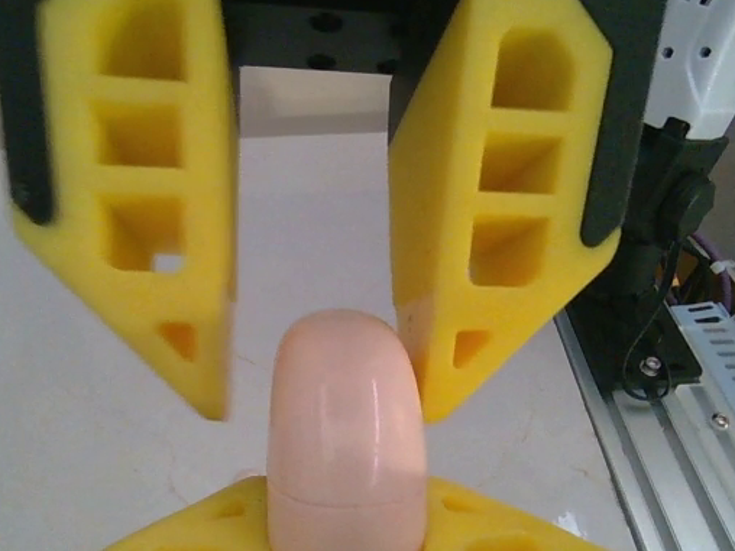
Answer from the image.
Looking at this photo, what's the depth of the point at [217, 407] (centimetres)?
7.8cm
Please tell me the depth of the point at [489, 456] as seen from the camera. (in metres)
0.350m
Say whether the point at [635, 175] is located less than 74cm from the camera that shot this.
Yes
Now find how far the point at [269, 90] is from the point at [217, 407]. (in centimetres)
63.2cm
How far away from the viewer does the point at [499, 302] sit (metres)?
0.081m
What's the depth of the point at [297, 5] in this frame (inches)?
4.2in
